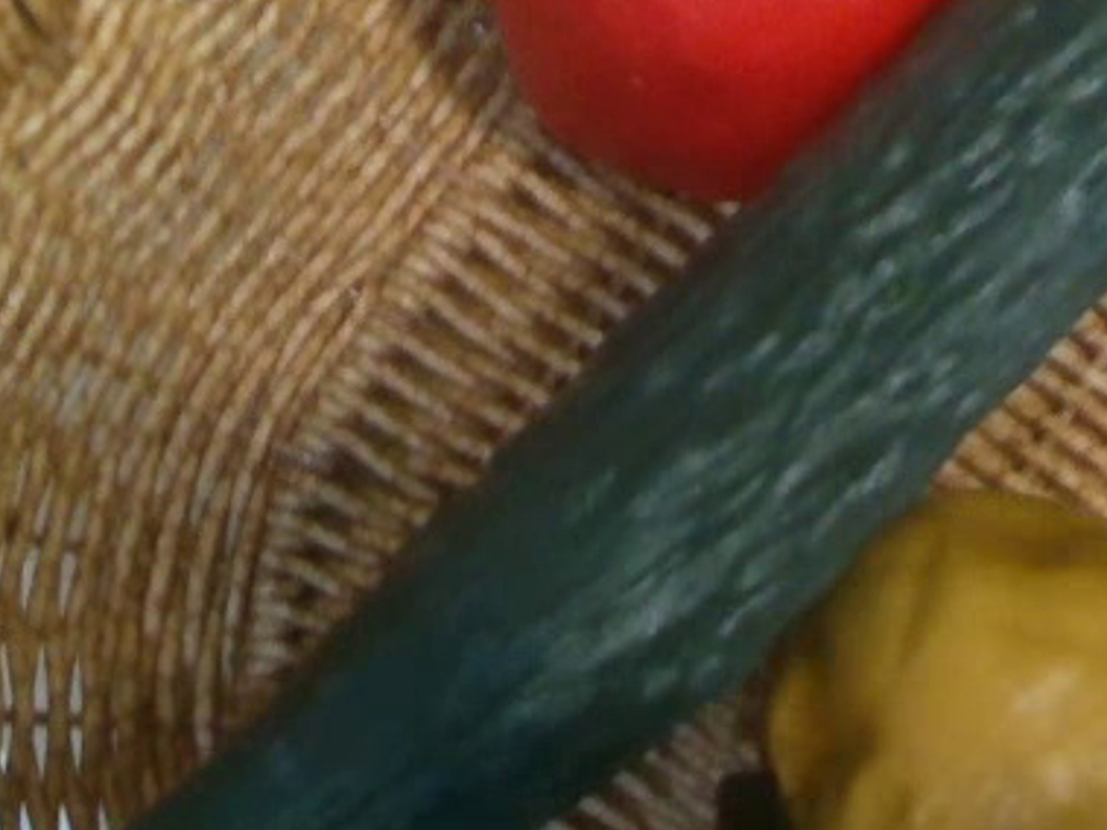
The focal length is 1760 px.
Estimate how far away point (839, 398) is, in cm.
17.9
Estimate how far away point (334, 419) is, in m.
0.244
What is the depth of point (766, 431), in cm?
17.8
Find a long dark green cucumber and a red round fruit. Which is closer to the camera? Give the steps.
Long dark green cucumber: at (641, 547), depth ≈ 17.6 cm
Red round fruit: at (690, 10), depth ≈ 20.2 cm
Depths: 17.6 < 20.2
Answer: long dark green cucumber
